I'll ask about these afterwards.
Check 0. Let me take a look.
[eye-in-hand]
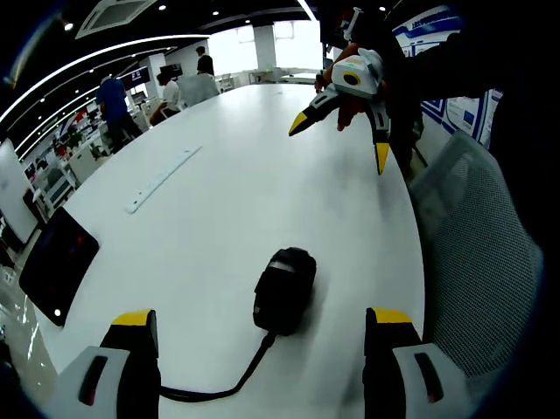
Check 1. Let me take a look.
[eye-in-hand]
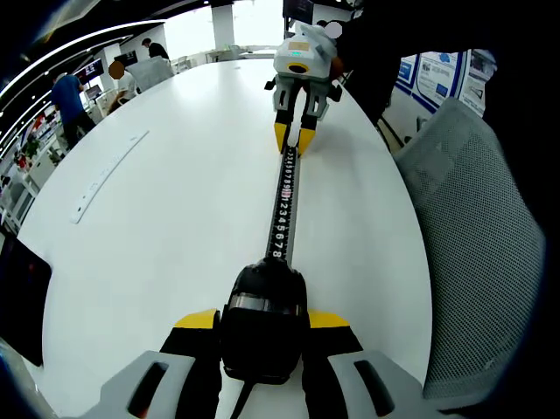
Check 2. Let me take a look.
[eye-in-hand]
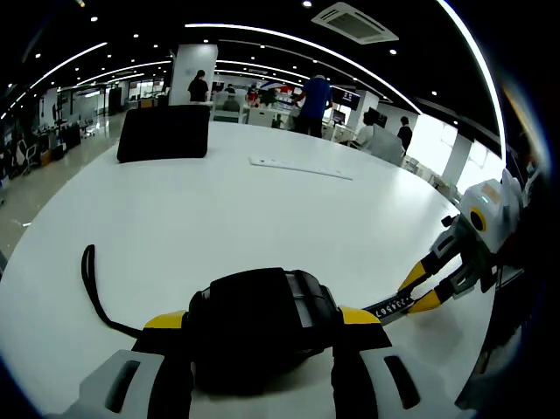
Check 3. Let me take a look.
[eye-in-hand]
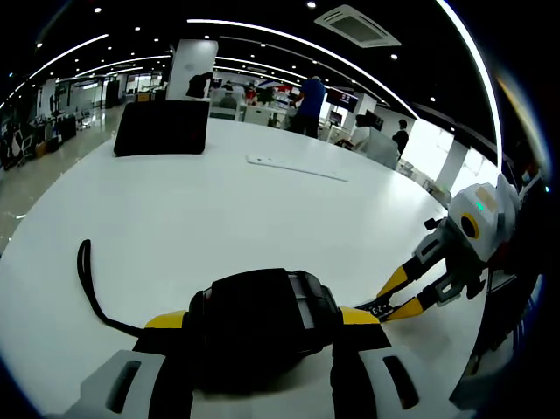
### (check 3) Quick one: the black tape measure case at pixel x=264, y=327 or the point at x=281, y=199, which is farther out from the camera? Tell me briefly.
The point at x=281, y=199 is further.

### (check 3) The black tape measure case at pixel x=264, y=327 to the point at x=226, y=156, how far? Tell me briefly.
Looks like 410 mm.

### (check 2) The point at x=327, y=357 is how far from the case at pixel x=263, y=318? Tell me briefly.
Just about 110 mm.

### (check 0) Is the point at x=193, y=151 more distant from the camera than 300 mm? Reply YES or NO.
YES.

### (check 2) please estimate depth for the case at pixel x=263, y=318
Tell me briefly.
Somewhere near 62 mm.

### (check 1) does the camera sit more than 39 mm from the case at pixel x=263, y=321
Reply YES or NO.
YES.

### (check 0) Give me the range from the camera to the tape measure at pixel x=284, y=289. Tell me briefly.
Estimated at 142 mm.

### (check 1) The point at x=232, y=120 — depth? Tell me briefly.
Somewhere near 365 mm.

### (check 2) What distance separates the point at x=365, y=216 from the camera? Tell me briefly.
I'd estimate 324 mm.

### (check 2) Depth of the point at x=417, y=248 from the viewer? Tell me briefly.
Roughly 277 mm.

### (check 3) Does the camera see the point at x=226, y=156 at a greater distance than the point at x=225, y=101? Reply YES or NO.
NO.

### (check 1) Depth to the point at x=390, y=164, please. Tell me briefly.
Looks like 288 mm.

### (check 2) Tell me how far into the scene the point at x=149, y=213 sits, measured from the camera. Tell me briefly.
Close to 212 mm.

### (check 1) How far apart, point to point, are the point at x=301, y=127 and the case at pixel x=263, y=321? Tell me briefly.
The distance is about 261 mm.

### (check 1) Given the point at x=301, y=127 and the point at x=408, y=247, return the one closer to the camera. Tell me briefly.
The point at x=408, y=247, by the look of it.

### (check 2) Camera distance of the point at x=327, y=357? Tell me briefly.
That's 120 mm.

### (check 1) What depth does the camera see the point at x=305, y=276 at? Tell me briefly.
About 178 mm.

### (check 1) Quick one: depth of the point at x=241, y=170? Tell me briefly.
The point at x=241, y=170 sits about 266 mm away.

